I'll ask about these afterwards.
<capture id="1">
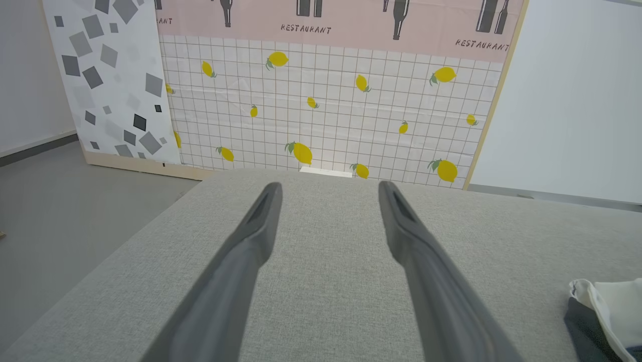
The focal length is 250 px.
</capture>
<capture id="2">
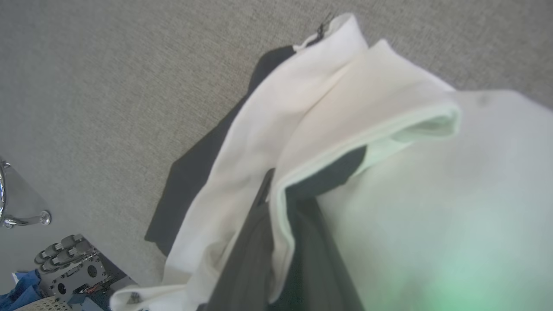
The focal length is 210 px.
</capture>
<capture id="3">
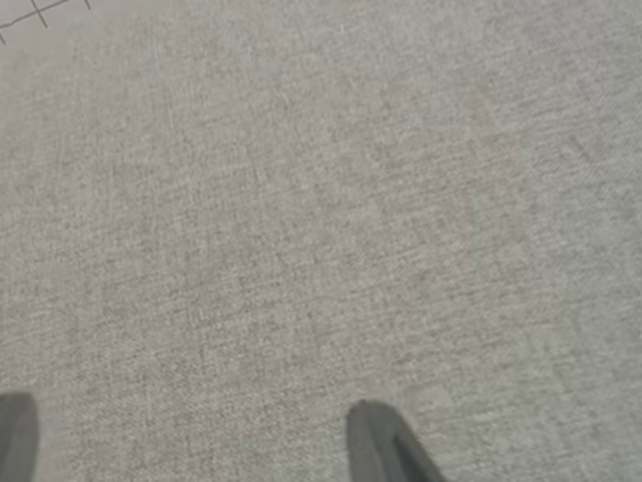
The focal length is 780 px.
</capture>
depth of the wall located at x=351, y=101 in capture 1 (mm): 918
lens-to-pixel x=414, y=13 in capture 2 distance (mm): 98
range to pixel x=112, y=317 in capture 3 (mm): 177
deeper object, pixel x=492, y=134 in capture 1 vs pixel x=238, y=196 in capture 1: pixel x=492, y=134 in capture 1
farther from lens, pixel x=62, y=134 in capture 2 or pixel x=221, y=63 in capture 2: pixel x=62, y=134 in capture 2
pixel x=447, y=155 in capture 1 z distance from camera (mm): 947
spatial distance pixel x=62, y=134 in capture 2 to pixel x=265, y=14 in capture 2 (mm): 167
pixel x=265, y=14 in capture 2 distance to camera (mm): 111
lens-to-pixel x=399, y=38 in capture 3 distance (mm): 224
